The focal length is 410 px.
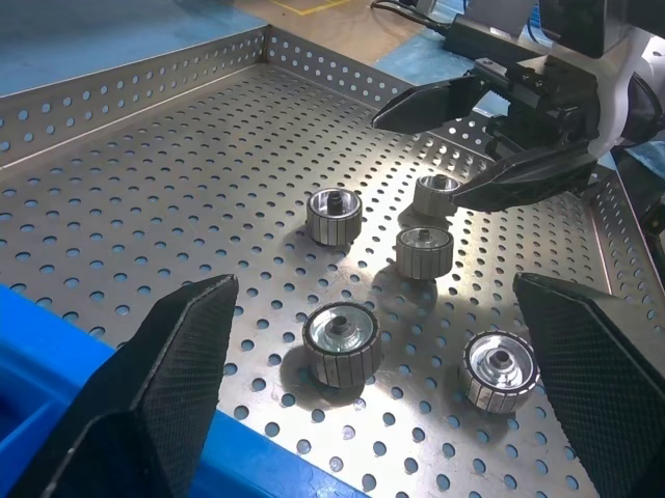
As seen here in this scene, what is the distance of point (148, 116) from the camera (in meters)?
0.326

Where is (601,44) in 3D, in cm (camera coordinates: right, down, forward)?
(12.6, -9.9, 18.5)

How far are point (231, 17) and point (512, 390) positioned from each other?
1.875 feet

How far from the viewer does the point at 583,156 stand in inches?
8.00

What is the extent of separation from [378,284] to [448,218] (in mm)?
113

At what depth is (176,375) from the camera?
0.066 m

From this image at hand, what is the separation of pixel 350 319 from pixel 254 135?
21.6cm

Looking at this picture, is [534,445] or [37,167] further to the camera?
[37,167]

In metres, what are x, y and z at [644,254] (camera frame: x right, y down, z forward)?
(0.237, 0.000, 0.301)

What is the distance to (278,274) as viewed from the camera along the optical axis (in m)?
0.243

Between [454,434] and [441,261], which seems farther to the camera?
[441,261]

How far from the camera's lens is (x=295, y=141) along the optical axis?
35.9 cm

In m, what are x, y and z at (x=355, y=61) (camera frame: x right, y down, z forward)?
(0.027, -0.209, 0.435)

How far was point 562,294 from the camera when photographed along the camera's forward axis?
84 millimetres

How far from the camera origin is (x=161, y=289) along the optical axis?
0.699 ft

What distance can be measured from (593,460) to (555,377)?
0.017 metres

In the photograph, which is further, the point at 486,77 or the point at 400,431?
the point at 486,77

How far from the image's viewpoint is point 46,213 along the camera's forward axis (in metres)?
0.230

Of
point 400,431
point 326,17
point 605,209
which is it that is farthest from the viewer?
point 326,17

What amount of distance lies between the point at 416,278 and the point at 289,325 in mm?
88

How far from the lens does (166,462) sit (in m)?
0.063

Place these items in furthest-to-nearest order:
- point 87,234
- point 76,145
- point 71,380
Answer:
point 76,145, point 87,234, point 71,380

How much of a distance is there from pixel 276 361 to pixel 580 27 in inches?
8.54
